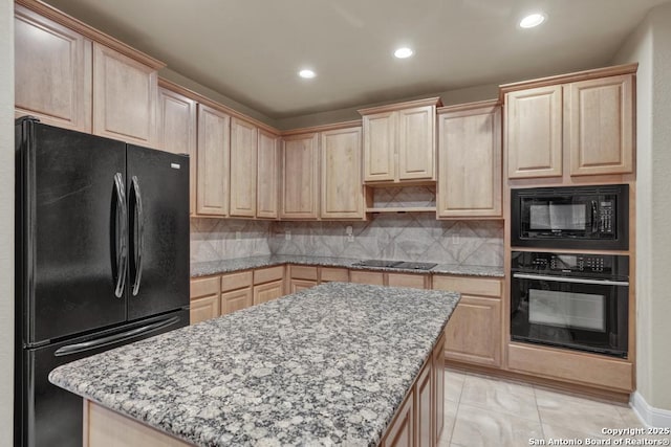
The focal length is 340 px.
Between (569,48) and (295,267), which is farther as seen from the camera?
(295,267)

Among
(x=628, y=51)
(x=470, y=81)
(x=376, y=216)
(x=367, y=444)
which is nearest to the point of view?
(x=367, y=444)

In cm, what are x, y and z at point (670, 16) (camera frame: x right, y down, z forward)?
(210, -130, 210)

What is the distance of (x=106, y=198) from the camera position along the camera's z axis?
1.85m

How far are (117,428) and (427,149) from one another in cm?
308

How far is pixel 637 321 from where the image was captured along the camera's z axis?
2.32m

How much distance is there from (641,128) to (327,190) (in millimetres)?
2688

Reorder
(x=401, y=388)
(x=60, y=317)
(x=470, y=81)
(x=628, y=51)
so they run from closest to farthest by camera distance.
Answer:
(x=401, y=388)
(x=60, y=317)
(x=628, y=51)
(x=470, y=81)

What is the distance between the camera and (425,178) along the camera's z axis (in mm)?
3291

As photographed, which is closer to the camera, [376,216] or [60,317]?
[60,317]

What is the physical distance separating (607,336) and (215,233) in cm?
357

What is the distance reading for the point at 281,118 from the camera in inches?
179

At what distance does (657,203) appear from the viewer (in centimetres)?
212

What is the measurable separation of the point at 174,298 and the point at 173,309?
7 centimetres

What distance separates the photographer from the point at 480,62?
289cm

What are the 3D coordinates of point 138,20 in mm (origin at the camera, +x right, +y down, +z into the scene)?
(-1343, -1389, 2295)

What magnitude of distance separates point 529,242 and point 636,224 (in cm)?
66

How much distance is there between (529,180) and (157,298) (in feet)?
9.38

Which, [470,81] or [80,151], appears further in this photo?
[470,81]

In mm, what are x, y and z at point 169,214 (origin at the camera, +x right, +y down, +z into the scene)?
(-1099, -62, 2223)

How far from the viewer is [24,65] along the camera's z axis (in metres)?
1.77

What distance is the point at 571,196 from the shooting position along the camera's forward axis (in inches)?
101

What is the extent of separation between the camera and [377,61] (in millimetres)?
2867
